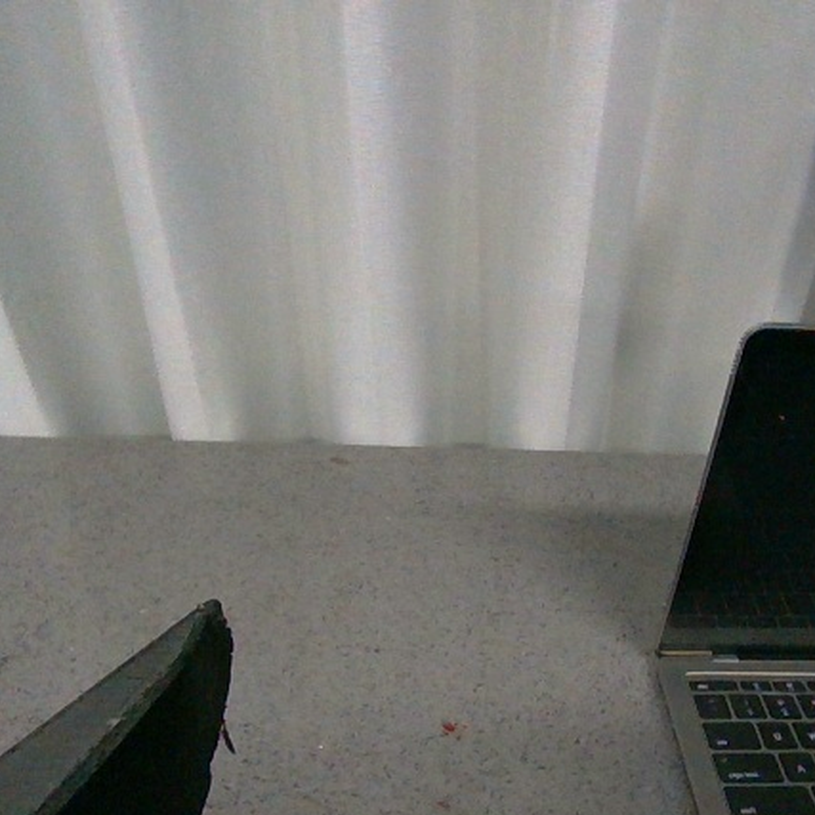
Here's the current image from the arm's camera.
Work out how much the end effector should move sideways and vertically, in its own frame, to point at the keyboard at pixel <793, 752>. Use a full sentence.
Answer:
Aligning the claw with the keyboard at pixel <793, 752> in the gripper frame takes 0.152 meters right and 0.244 meters down.
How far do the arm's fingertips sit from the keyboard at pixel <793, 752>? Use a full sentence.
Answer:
The keyboard at pixel <793, 752> is located 0.340 meters from the end effector's fingertips.
